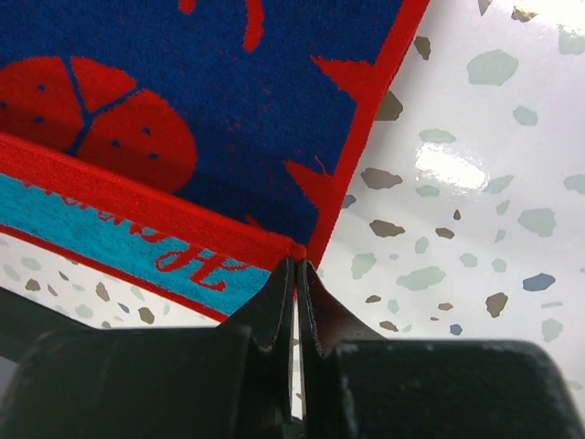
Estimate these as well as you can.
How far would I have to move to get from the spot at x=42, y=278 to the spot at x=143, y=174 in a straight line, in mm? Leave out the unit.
188
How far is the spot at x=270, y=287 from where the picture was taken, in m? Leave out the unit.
0.109
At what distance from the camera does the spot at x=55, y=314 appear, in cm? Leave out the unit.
32.6
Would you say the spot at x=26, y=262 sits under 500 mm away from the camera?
Yes.
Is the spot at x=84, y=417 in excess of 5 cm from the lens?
No.
